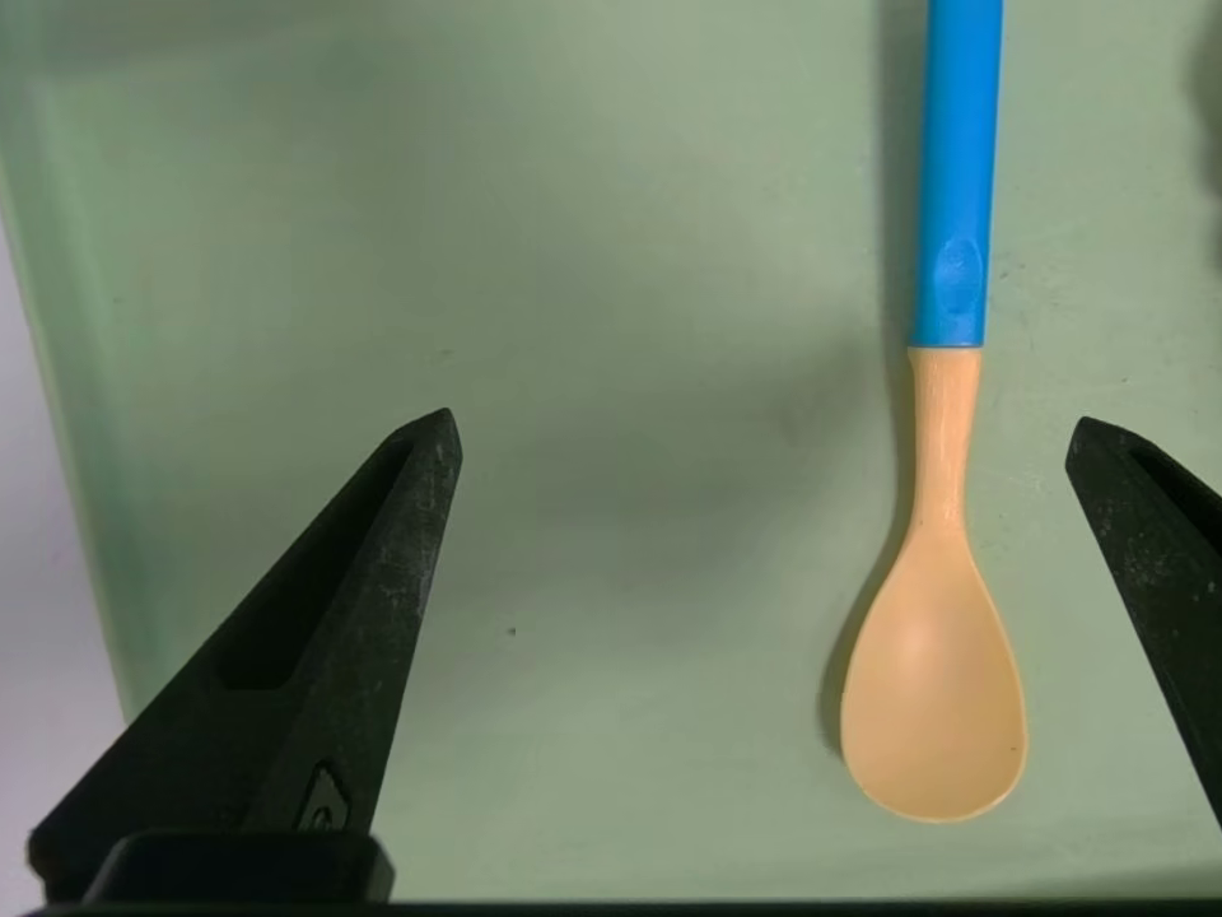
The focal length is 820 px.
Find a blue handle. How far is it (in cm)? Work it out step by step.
Position in the image: (961, 271)
Edge pixels: (921, 171), (991, 175)
Apparent size = √((991 - 921)² + (175 - 171)²) = 70 px
True size ≈ 1.3 cm
Depth = focal length × true size / apparent size = 820 × 1.3 / 70 = 15.2 cm
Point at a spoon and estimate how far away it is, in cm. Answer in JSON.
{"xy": [933, 717], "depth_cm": 18.1}
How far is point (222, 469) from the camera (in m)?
0.189
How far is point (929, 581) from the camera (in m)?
0.180
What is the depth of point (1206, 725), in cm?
9.0
